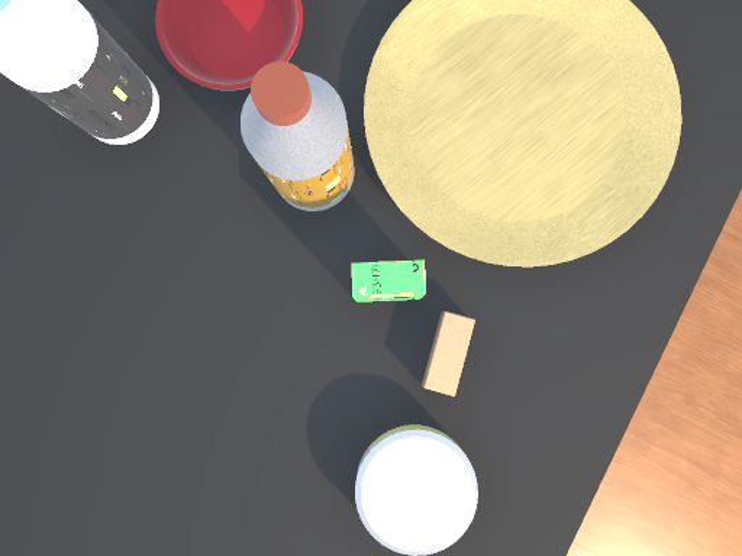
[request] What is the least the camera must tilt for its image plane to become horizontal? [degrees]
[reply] 5°
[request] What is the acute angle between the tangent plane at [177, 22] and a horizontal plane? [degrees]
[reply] 55°
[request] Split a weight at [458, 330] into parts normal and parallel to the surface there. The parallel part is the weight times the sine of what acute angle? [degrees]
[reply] 0°
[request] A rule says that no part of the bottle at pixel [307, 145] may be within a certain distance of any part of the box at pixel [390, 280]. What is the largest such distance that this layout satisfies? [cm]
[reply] 5.4 cm
